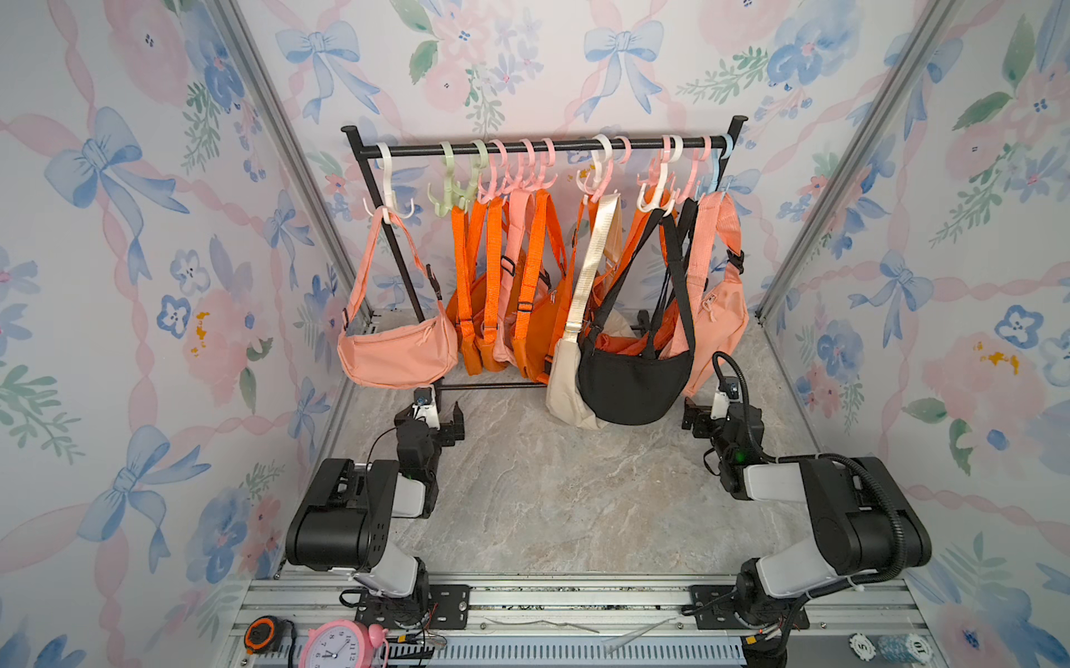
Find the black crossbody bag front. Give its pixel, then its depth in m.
(616, 387), 0.965 m
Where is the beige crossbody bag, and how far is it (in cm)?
(564, 399), 91.8 cm
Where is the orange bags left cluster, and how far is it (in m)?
(510, 306), 0.872 m
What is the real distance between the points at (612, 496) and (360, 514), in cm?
56.9
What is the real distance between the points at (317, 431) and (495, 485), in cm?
47.6
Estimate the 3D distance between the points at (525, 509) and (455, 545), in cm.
15.6
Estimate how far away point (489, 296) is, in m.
0.814
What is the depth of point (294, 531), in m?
0.456
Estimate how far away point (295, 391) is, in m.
0.922
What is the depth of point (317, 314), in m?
1.012
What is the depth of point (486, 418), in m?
1.016
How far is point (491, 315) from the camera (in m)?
0.831
